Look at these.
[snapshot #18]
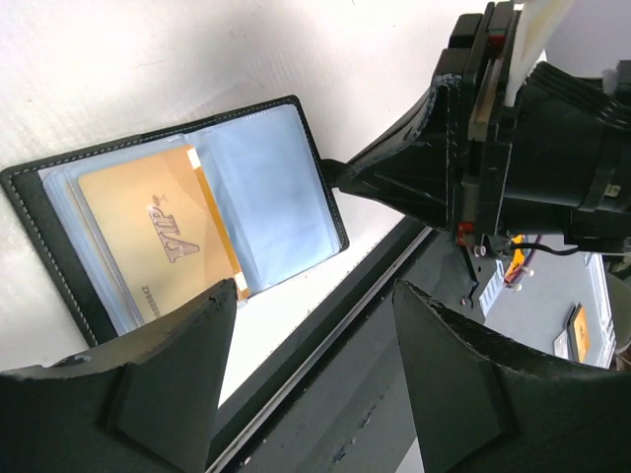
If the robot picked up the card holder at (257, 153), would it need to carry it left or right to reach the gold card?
Left
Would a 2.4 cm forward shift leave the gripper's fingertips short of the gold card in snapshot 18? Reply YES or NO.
YES
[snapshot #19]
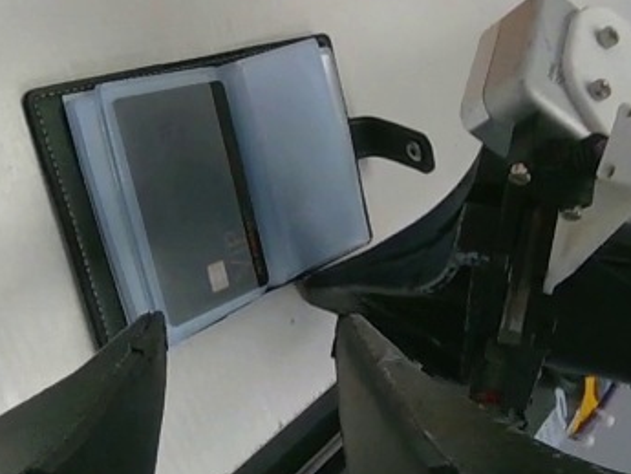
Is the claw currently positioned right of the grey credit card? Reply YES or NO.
YES
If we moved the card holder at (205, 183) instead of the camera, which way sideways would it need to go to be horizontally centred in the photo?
Right
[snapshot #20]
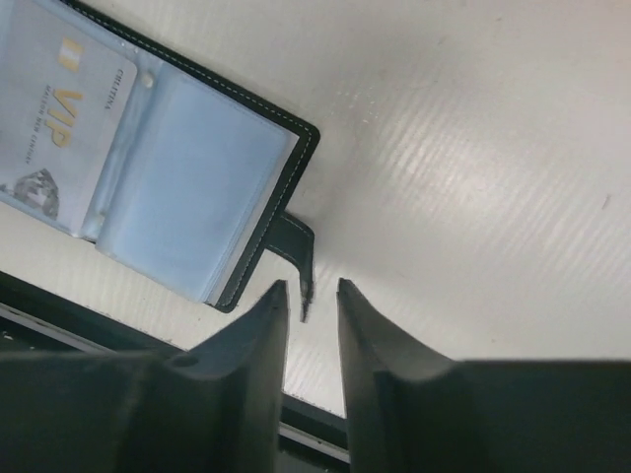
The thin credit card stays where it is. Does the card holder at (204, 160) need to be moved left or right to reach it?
Left
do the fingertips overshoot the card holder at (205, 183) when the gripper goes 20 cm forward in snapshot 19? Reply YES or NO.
YES
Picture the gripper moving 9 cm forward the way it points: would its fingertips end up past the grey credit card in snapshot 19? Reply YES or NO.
NO
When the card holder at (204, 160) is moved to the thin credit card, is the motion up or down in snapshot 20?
Up
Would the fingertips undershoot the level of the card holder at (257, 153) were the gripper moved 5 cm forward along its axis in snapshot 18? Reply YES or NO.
YES
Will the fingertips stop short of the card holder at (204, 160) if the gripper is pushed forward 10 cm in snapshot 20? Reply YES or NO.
NO
